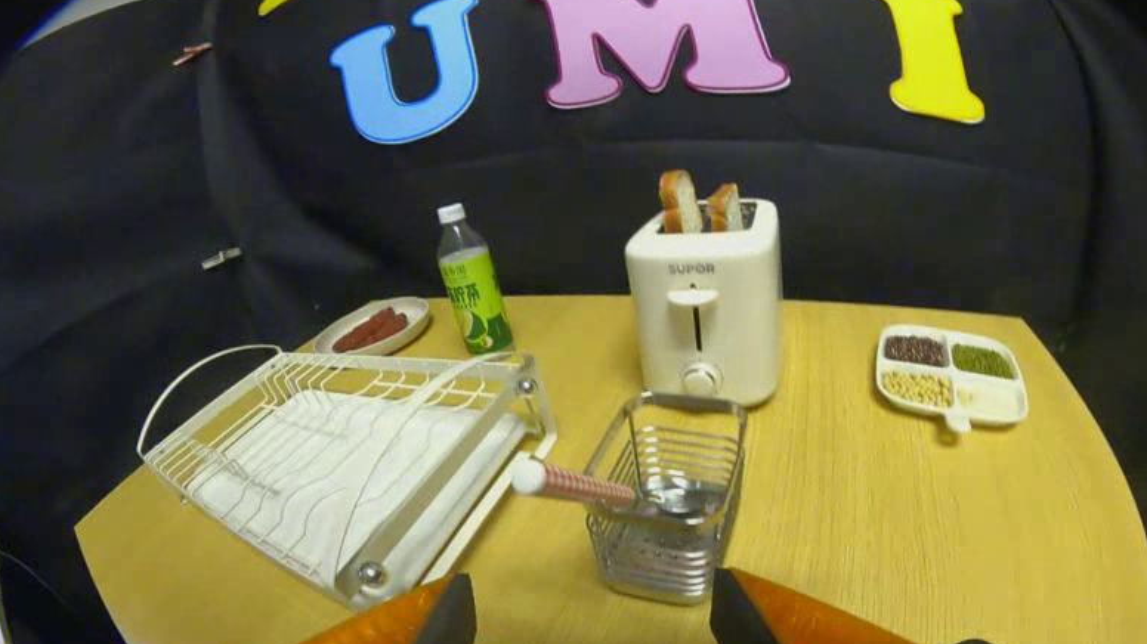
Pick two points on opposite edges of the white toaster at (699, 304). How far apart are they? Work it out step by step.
Physical span ~ 11.8 cm
Endpoints: (634, 307), (781, 301)
Apparent span = sqrt((781 - 634)**2 + (307 - 301)**2) = 147 px
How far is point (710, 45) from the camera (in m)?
0.480
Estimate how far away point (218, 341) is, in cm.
89.9
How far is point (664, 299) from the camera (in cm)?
36.4
